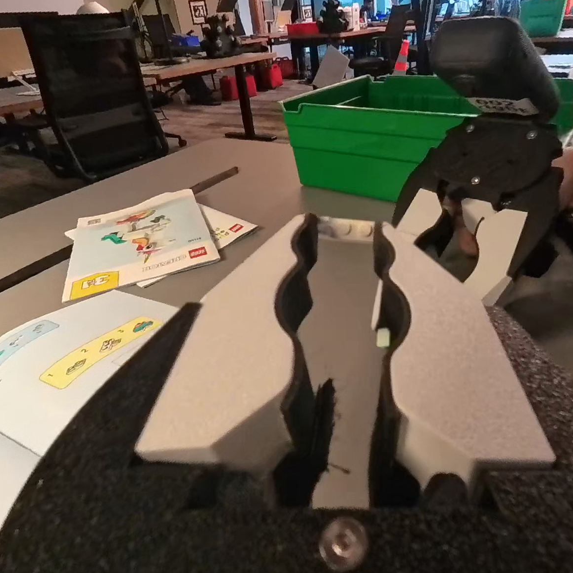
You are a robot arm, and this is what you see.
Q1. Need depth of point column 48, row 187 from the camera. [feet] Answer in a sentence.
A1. Along the camera's viewing axis, point column 48, row 187 is 10.1 ft out.

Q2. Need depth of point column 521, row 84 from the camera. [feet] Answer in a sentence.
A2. Along the camera's viewing axis, point column 521, row 84 is 0.6 ft out.

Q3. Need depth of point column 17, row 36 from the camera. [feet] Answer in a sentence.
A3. Along the camera's viewing axis, point column 17, row 36 is 6.9 ft out.

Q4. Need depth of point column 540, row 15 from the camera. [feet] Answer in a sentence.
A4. Along the camera's viewing axis, point column 540, row 15 is 9.5 ft out.

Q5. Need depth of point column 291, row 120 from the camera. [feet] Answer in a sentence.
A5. Along the camera's viewing axis, point column 291, row 120 is 1.5 ft out.

